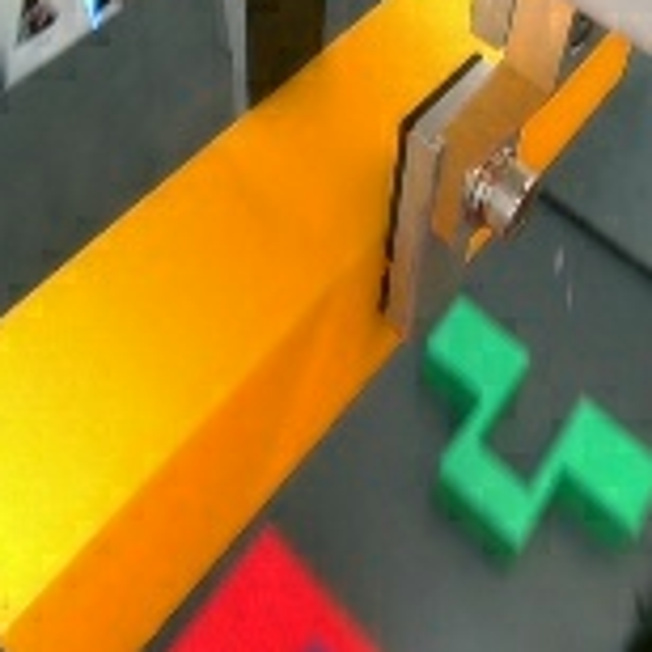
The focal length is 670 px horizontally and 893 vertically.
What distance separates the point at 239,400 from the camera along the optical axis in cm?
12.1

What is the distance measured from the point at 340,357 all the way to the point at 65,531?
6.7 cm

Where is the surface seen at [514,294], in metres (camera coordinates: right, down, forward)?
(0.151, -0.019, 0.540)

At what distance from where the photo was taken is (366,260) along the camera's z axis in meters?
0.14

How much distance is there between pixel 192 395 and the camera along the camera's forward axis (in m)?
0.12

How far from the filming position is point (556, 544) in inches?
17.20

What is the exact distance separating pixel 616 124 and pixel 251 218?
520 mm

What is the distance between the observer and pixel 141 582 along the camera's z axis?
0.12 metres

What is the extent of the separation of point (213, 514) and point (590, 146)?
53.5 centimetres

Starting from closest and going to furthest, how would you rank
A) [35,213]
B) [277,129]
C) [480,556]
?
1. [277,129]
2. [35,213]
3. [480,556]

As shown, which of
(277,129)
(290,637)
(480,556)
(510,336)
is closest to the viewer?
(277,129)

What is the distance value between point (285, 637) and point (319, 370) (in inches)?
9.30

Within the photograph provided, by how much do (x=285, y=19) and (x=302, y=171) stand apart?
0.03m

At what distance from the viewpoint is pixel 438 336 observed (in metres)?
0.48

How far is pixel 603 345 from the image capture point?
519mm

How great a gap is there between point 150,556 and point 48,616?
21 mm

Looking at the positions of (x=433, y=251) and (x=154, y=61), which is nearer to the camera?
(x=433, y=251)

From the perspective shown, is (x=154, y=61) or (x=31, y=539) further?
(x=154, y=61)

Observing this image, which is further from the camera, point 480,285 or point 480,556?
point 480,285

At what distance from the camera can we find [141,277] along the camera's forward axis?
0.13 metres

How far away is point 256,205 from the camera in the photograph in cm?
14.0

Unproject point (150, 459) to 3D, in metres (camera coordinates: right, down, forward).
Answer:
(-0.029, 0.017, 0.109)

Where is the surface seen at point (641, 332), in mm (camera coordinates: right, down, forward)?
(246, 4, 526)
